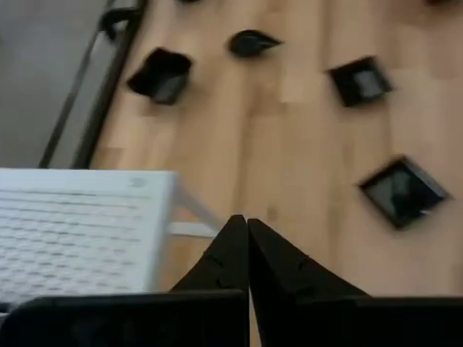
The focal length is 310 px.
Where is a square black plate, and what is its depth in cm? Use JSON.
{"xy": [402, 191], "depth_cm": 31.8}
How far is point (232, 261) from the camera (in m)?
0.072
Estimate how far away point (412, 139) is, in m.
0.345
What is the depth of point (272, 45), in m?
0.444
